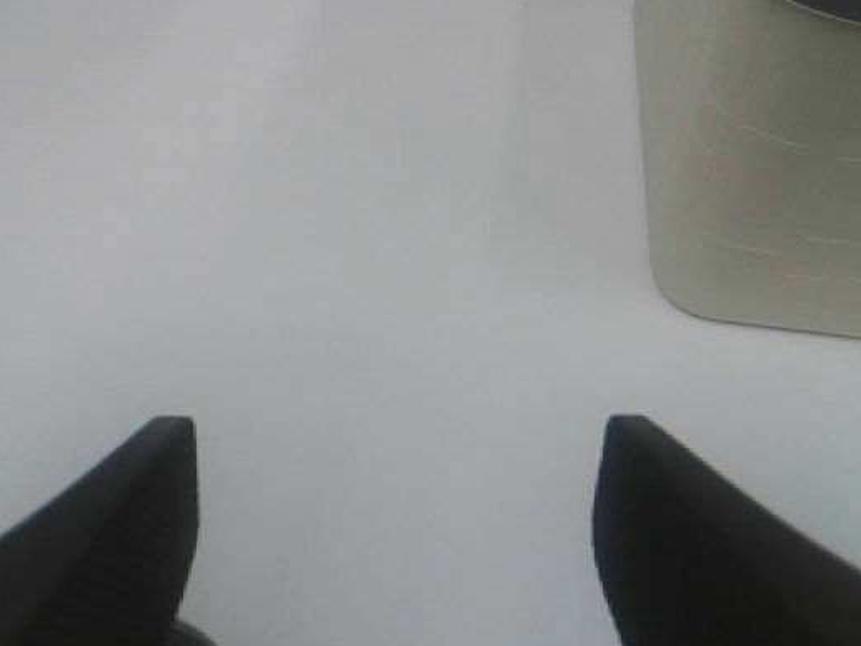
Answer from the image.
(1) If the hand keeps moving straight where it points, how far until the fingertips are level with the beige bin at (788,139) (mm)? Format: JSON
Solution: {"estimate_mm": 223}
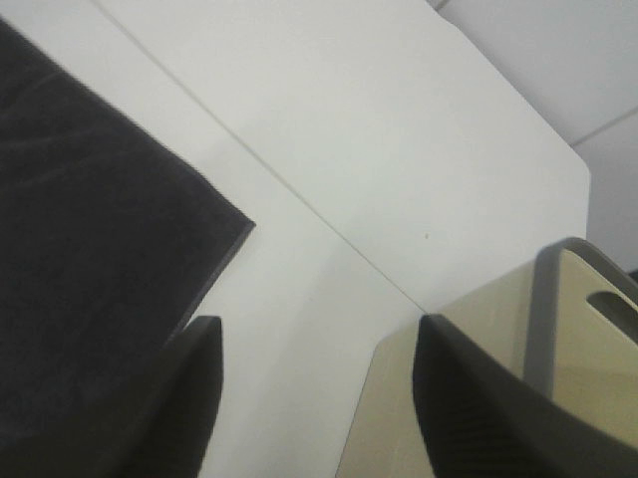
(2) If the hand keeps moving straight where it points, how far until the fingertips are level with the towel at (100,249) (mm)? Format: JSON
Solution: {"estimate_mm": 238}
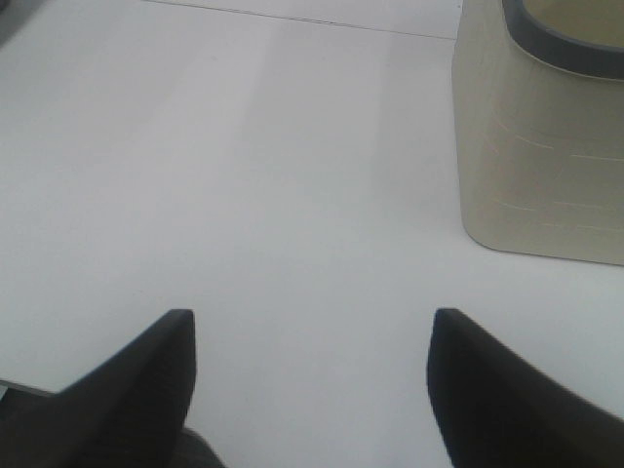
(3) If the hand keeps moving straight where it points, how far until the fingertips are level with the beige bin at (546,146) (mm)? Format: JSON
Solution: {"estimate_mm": 222}
